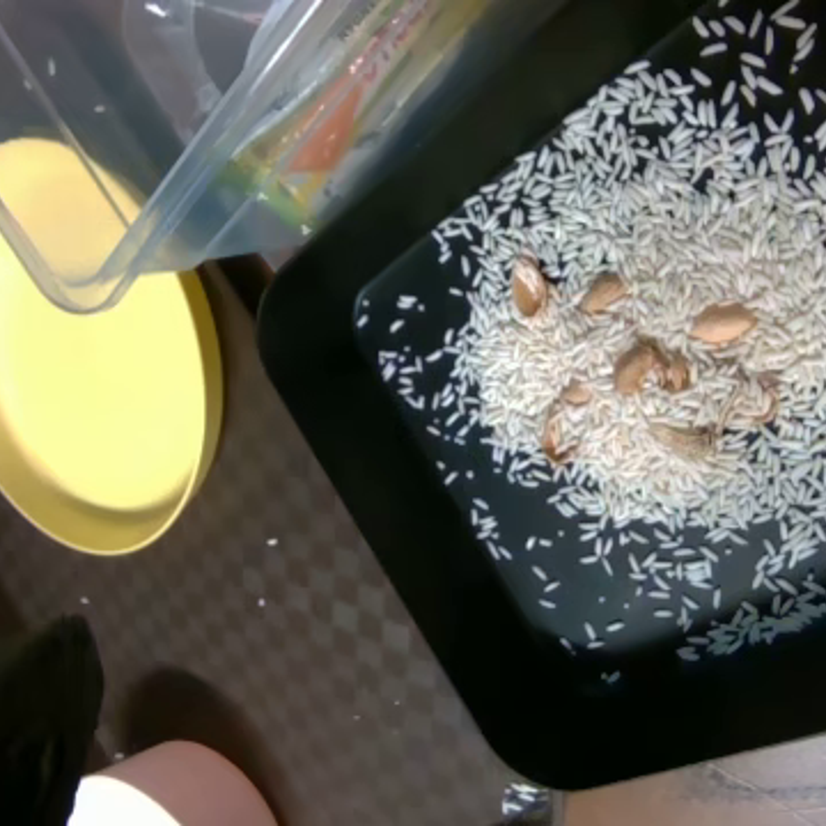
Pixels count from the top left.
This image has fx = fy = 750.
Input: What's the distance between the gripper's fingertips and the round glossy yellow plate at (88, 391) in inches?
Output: Roughly 12.3 in
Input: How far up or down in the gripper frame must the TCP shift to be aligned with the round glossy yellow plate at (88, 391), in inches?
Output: Down by 2.6 in
